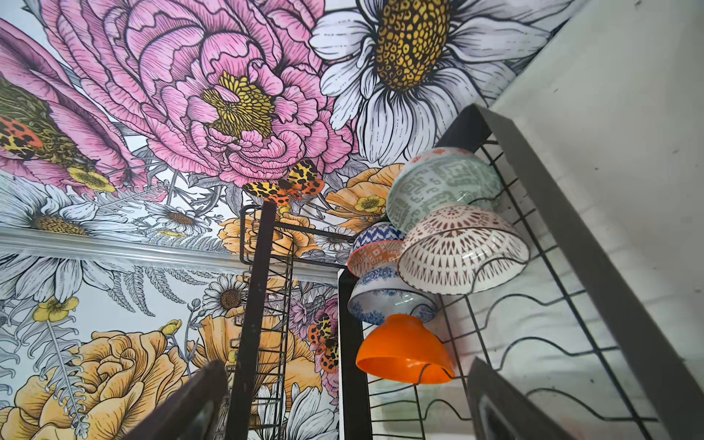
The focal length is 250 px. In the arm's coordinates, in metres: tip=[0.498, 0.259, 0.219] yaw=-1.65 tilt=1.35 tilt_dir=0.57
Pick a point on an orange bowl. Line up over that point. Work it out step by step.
Orange bowl: pixel (403, 350)
Going straight down, the gripper lands at: (629, 366)
Offset right in the picture ≈ -0.146 m
Offset up in the picture ≈ 0.007 m
Picture right, in the arm's axes = (cos(yaw), sin(yaw)) = (cos(-1.65), sin(-1.65)) = (-0.079, -0.997)
Picture up, in the arm's axes = (-sin(yaw), cos(yaw)) = (0.997, -0.079)
Move = offset right × picture right + offset up × picture up = -0.146 × (-0.079, -0.997) + 0.007 × (0.997, -0.079) = (0.019, 0.145) m
New position = tip + move = (0.498, 0.259) + (0.019, 0.145) = (0.517, 0.404) m
Distance to move = √(0.019² + 0.145²) = 0.146 m
Already lined up (within 0.02 m)? 0.146 ≥ 0.02, so no
